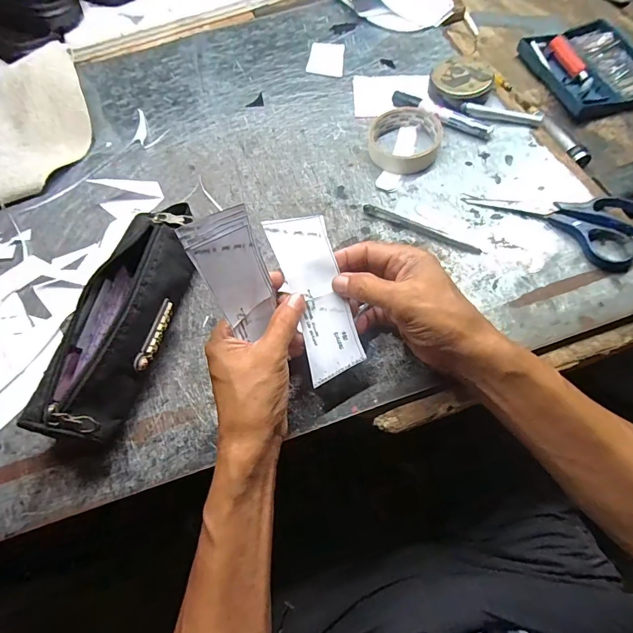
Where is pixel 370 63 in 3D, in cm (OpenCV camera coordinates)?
(7.5, -35.3, 56.8)

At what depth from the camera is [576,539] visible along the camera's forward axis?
1.438ft

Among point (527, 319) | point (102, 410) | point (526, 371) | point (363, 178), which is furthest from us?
point (363, 178)

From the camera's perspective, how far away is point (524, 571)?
437 mm

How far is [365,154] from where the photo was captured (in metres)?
0.49

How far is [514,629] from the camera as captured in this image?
14.98 inches

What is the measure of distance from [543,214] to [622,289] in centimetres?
10.4

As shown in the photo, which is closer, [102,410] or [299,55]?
[102,410]

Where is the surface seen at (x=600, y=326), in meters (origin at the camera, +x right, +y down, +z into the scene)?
(0.254, 0.009, 0.364)

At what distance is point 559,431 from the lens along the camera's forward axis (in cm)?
29.5

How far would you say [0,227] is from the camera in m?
0.48

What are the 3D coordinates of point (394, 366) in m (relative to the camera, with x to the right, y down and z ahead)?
(0.071, 0.046, 0.369)

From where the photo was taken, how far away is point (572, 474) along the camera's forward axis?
0.992 ft

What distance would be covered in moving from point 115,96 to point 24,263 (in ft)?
0.92

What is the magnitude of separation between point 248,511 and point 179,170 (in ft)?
1.32

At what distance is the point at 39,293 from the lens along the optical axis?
1.440 feet

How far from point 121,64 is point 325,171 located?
387 mm

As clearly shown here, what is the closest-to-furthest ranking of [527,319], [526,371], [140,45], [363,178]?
[526,371] < [527,319] < [363,178] < [140,45]

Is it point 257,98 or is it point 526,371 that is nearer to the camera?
point 526,371

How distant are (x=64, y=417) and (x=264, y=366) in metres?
0.16

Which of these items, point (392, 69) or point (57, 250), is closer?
point (57, 250)

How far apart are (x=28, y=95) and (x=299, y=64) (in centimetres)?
36.0

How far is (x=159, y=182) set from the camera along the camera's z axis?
49.5 centimetres
